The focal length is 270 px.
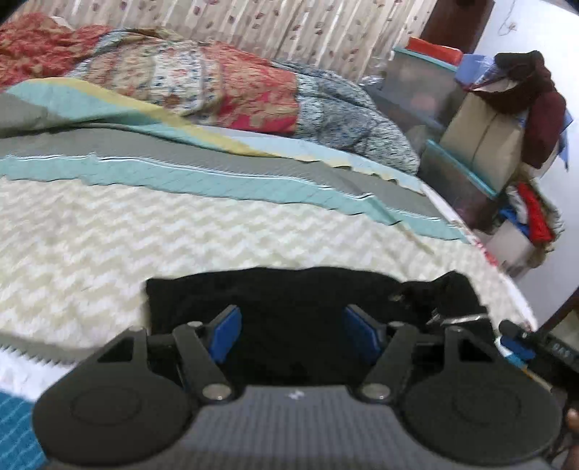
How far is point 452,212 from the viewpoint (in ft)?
2.555

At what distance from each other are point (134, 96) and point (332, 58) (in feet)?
3.544

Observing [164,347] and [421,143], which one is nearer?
[164,347]

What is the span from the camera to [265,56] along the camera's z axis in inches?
41.14

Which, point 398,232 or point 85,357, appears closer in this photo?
point 85,357

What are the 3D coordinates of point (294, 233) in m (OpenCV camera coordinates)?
(-0.003, -0.023, 0.396)

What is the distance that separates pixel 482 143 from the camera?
2.371 ft

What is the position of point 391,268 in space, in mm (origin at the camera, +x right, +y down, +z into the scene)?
(150, 32, 408)

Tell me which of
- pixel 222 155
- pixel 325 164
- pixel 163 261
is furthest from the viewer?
pixel 325 164

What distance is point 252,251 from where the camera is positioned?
34.2cm

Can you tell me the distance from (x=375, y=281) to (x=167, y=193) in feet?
1.050

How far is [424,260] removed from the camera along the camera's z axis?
470 millimetres

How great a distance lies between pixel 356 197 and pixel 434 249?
7.93 inches

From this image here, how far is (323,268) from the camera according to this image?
0.308 m

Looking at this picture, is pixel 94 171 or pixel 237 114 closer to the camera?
pixel 94 171

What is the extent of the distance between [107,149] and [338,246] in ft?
1.468

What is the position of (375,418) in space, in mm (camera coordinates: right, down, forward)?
(18, 38, 49)

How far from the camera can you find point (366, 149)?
81.8 centimetres

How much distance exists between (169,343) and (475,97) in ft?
3.582

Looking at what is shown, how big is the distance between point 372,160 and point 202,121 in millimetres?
552

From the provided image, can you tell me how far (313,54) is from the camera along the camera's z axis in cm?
109.0

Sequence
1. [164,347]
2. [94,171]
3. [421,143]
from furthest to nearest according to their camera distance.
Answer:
1. [421,143]
2. [94,171]
3. [164,347]

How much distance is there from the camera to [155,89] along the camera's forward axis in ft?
1.513
